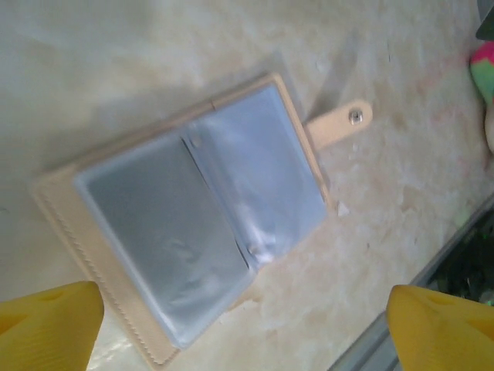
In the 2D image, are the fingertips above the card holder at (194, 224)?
No
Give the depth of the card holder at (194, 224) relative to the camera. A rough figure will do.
157 mm
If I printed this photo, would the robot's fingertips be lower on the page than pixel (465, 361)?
No
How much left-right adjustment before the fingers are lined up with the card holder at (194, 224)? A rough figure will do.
Left: 26 mm
